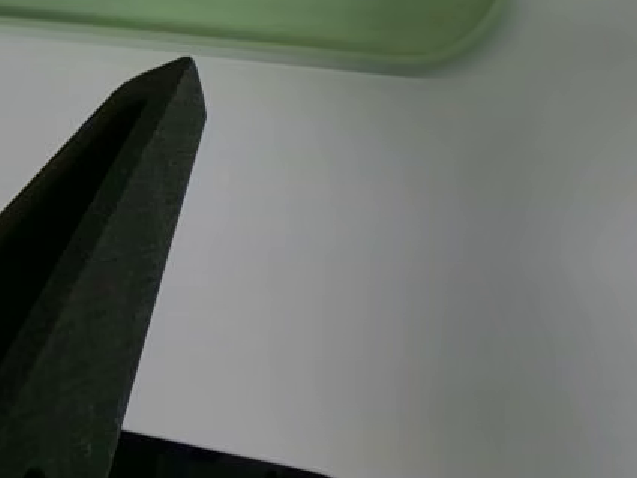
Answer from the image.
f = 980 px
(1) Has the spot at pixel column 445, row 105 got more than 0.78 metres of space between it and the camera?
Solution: no
